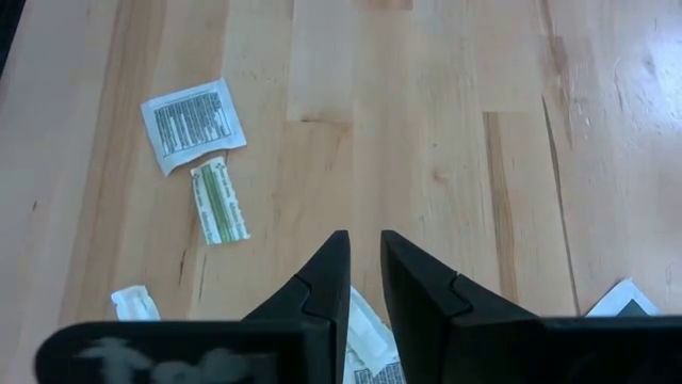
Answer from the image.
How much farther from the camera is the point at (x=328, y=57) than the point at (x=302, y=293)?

172 mm

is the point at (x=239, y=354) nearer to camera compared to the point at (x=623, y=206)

yes

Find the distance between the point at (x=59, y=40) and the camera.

233 mm

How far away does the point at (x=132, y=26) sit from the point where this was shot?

238 mm

